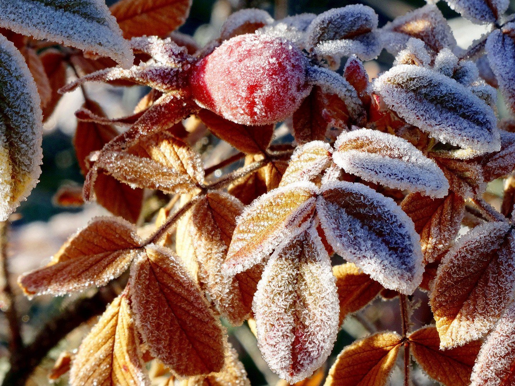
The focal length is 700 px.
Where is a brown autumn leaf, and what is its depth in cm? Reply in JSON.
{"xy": [175, 314], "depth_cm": 12.5}
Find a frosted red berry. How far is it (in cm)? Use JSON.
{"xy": [252, 79], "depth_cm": 12.2}
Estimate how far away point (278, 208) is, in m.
0.11
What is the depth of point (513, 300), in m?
0.12
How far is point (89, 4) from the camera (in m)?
0.11
